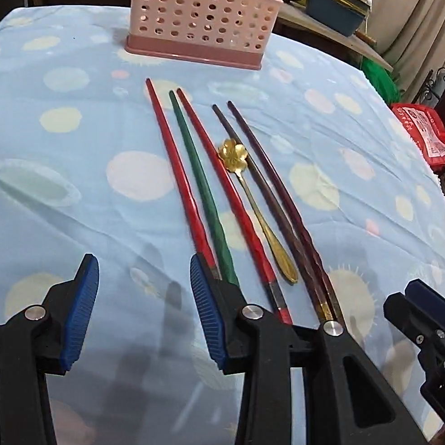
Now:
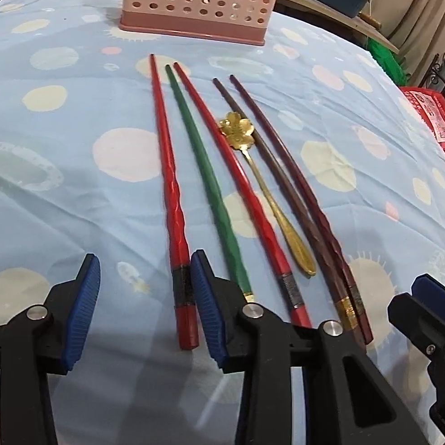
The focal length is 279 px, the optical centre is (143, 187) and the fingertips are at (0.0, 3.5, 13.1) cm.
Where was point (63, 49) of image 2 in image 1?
[75, 70]
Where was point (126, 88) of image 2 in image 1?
[134, 113]
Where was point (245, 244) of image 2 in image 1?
[237, 256]
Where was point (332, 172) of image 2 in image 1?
[317, 193]
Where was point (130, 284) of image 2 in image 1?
[141, 288]
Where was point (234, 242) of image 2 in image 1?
[228, 253]
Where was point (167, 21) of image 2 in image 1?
[171, 46]
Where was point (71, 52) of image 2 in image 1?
[82, 73]
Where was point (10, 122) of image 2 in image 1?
[29, 141]
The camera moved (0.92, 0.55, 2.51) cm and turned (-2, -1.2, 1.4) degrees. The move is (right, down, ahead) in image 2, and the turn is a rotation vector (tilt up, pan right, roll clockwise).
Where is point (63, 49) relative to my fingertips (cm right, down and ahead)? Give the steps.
Match in image 1: (75, 70)
Lens distortion: too large to triangulate
Estimated depth ≈ 25.0 cm
Right of the camera ≈ -8.0 cm
Down from the camera ≈ -14.0 cm
Offset = (right, down, depth) − fingertips = (-8.0, -14.0, 25.0) − (0.0, 3.5, 13.1) = (-8.0, -17.5, 11.9) cm
Would the fingertips close on that exact spot? no
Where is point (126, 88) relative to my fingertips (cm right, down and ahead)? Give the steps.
Match in image 1: (134, 113)
Lens distortion: too large to triangulate
Estimated depth ≈ 21.3 cm
Right of the camera ≈ -1.3 cm
Down from the camera ≈ -7.9 cm
Offset = (right, down, depth) − fingertips = (-1.3, -7.9, 21.3) − (0.0, 3.5, 13.1) = (-1.3, -11.4, 8.2) cm
Would the fingertips close on that exact spot? no
